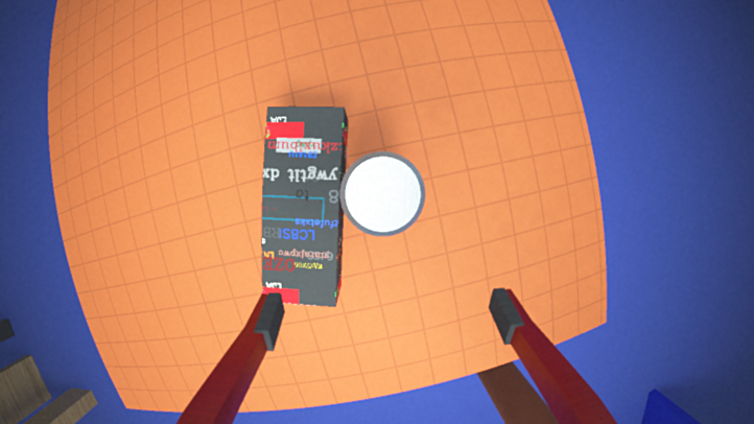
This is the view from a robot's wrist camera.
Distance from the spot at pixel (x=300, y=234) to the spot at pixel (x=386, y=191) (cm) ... 11
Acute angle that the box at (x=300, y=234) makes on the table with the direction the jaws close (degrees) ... 87
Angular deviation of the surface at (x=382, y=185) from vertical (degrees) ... 90
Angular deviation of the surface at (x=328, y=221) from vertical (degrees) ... 90
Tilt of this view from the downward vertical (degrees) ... 5
